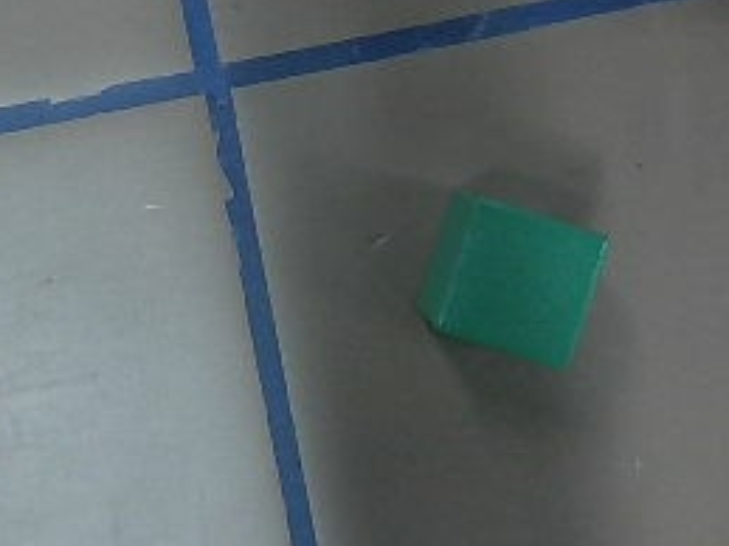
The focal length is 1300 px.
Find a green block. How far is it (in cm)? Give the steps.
Location: (513, 271)
Endpoints: (435, 256), (591, 305)
Size in the image = sqrt((591 - 435)^2 + (305 - 256)^2) = 164 px
Physical size: about 5.6 cm
Distance = focal length * physical size / size in the image = 1300 * 5.6 / 164 = 44.4 cm
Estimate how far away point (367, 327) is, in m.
0.505
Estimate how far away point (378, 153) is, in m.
0.499
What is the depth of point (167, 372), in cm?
50.8
